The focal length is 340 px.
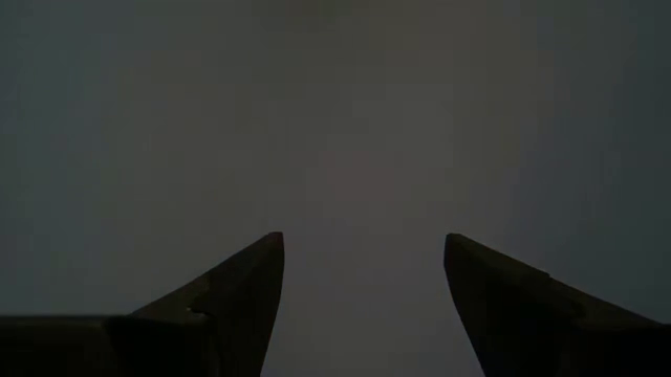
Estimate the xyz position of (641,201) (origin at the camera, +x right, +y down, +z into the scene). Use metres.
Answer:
(0.297, 0.009, 0.329)

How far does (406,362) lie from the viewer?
281mm

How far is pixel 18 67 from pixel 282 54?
0.203 metres

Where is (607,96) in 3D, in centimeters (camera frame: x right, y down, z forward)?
(26.9, -9.6, 33.5)

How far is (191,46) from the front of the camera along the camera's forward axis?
281 mm

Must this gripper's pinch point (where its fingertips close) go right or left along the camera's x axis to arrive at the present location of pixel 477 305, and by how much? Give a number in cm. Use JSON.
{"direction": "right", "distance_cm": 2.6}

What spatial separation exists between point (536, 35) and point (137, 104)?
0.370m

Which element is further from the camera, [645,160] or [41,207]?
[645,160]

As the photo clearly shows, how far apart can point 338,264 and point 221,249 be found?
9.4cm

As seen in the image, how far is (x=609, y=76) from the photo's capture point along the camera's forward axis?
0.338 metres

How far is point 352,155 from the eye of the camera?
292 millimetres

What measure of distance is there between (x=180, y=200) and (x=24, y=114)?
134mm

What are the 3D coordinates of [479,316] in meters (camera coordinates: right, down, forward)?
(0.036, 0.032, 0.086)

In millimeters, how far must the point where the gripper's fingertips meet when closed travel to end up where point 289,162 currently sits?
186

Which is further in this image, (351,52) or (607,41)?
(607,41)

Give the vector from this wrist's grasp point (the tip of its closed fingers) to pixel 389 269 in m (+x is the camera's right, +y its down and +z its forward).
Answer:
(0.034, 0.046, 0.177)

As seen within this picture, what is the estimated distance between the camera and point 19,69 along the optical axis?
26.0 centimetres

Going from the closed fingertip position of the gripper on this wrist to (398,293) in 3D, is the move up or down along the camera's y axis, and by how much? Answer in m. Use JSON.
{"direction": "down", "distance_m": 0.066}

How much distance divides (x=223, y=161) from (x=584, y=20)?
0.379 meters

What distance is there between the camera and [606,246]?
0.319 meters

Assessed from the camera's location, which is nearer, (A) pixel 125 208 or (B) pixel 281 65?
(A) pixel 125 208

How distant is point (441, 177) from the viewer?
0.302m

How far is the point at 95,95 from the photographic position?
0.874 ft

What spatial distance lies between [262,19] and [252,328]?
28.6 centimetres

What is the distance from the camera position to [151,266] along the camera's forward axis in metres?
0.260
